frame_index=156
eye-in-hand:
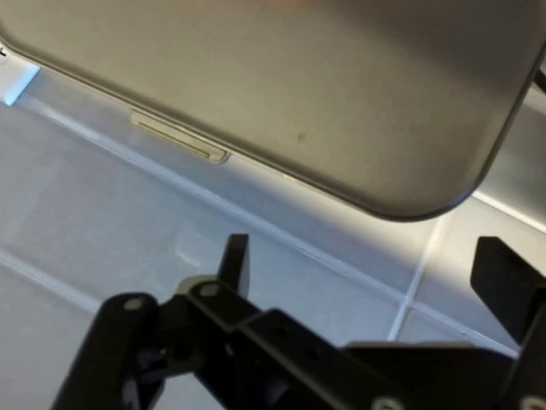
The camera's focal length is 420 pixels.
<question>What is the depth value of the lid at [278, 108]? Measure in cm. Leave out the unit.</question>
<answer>16.6</answer>
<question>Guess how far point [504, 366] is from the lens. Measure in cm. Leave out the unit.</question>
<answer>8.8</answer>
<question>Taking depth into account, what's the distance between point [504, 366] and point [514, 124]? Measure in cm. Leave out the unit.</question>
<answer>31.9</answer>
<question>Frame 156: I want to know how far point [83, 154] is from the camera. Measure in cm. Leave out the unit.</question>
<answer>30.5</answer>
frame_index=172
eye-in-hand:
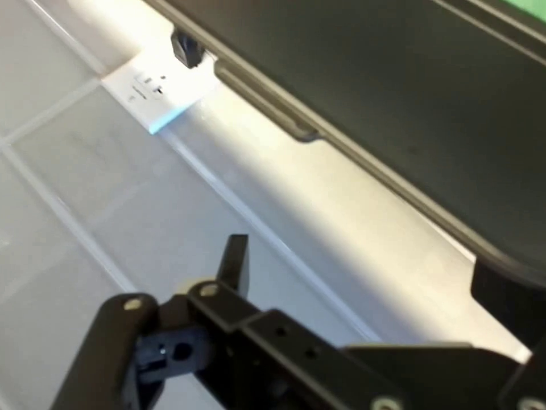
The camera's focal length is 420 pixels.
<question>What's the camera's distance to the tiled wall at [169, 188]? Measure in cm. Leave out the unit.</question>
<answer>33.7</answer>
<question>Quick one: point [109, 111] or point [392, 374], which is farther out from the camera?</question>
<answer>point [109, 111]</answer>
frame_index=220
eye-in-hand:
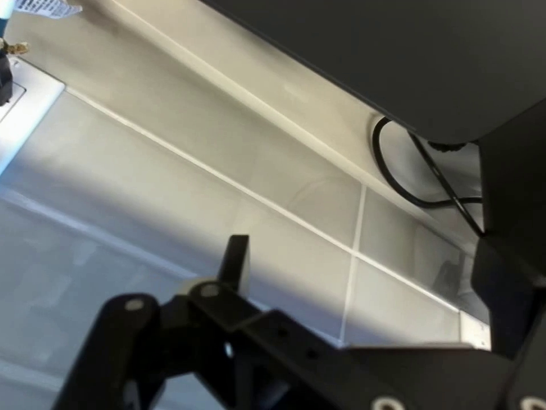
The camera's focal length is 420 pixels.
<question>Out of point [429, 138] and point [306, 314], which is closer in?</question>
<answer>point [429, 138]</answer>
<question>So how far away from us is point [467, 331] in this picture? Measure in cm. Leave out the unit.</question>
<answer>52.8</answer>
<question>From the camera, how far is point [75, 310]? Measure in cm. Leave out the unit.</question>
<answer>29.2</answer>
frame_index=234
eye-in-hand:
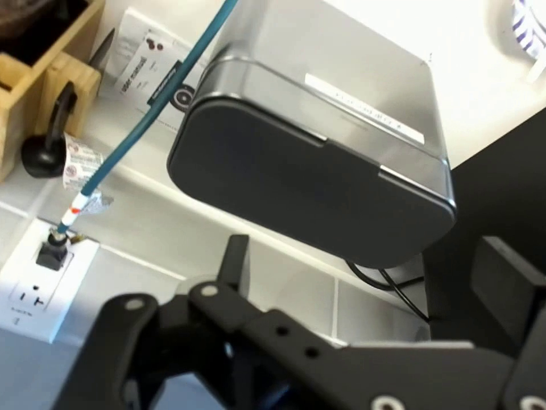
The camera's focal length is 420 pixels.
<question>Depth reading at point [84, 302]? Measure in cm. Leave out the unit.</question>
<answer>42.3</answer>
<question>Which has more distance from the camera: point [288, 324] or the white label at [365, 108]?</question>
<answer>white label at [365, 108]</answer>
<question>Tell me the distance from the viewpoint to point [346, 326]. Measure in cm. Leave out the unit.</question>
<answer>59.5</answer>
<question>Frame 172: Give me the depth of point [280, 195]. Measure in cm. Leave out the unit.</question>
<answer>33.9</answer>
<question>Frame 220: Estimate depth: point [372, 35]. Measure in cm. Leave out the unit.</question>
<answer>23.5</answer>
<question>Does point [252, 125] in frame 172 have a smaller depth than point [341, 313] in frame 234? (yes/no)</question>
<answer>Yes</answer>
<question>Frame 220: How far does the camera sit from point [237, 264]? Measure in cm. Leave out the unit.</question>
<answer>13.2</answer>
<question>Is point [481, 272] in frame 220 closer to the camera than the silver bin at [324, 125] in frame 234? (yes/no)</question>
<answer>Yes</answer>
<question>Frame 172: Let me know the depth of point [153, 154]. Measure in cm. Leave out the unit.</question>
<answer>34.7</answer>
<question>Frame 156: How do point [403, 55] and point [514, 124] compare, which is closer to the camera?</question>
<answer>point [403, 55]</answer>
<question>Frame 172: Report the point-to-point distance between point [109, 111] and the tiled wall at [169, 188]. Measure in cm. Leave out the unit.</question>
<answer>9.2</answer>
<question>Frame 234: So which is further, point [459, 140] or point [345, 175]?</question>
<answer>point [459, 140]</answer>
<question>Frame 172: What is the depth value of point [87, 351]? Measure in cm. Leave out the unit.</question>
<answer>9.1</answer>
